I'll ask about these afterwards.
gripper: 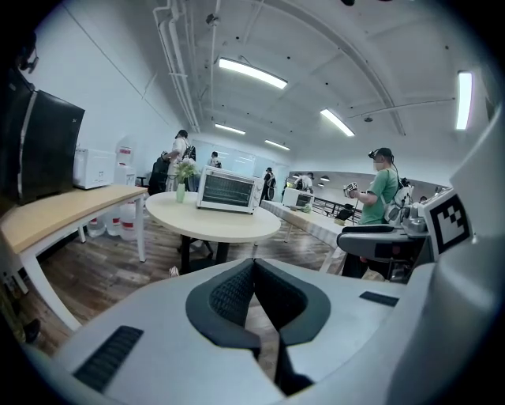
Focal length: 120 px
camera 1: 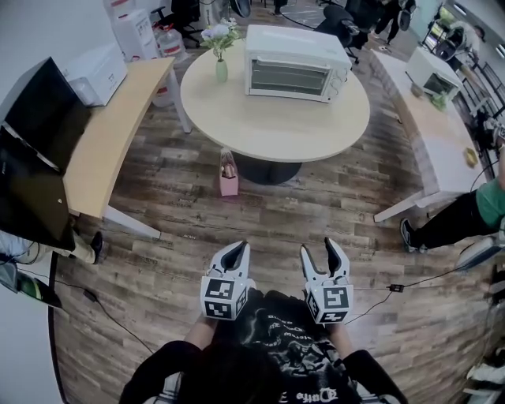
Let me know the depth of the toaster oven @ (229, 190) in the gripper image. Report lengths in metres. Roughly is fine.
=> roughly 0.8 meters
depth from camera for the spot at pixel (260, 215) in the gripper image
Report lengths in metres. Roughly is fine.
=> roughly 1.0 meters
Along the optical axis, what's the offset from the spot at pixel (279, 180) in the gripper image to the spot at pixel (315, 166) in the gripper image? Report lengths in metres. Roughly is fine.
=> roughly -0.9 meters
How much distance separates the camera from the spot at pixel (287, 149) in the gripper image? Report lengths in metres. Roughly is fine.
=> roughly 6.5 meters
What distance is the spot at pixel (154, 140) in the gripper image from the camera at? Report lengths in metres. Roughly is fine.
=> roughly 2.3 meters
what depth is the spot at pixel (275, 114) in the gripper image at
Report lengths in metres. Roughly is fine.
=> roughly 4.4 meters
